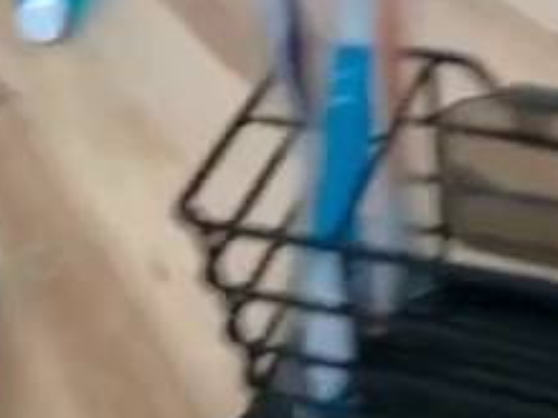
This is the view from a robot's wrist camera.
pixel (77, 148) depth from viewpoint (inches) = 15
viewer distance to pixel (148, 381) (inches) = 11
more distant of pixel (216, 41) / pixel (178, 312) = pixel (216, 41)
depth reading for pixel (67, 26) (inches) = 19
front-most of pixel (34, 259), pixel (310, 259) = pixel (310, 259)
